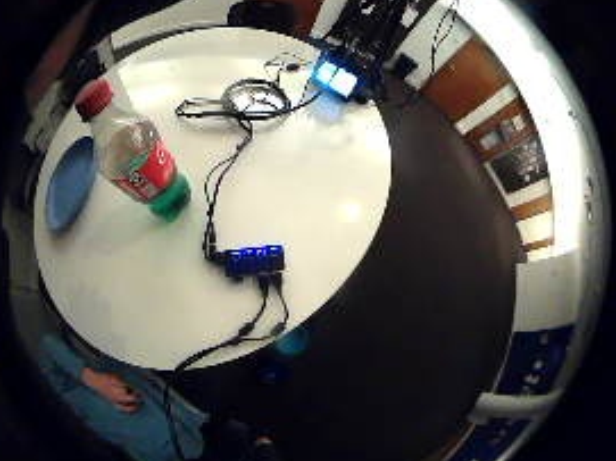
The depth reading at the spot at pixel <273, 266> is 24.8 cm.
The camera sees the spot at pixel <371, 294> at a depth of 105.8 cm.
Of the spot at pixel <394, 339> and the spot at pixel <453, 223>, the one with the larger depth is the spot at pixel <453, 223>.
